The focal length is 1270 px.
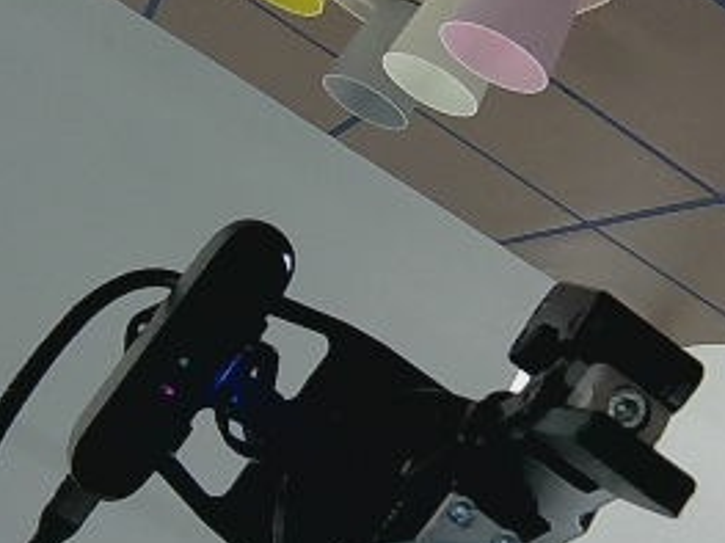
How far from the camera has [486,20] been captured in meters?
0.78

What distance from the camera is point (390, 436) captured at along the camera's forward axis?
319 millimetres

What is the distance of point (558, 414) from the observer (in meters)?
0.27

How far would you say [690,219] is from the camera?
1.15 m

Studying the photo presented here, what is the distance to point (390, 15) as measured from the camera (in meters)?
1.03

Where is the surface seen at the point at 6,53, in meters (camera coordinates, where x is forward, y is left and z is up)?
(2.375, 0.656, 0.401)

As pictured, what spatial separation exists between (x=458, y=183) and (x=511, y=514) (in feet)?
3.66

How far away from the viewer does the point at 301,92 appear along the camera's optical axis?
4.519 ft

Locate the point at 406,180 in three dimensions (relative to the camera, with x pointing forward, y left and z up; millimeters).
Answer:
(1472, -51, 104)

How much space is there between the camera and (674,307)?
4.614 ft

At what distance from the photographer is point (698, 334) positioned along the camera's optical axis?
1.47 m

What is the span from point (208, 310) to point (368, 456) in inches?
2.46

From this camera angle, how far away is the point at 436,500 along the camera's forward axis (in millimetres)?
291

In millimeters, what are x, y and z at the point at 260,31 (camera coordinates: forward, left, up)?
(1259, 100, 234)
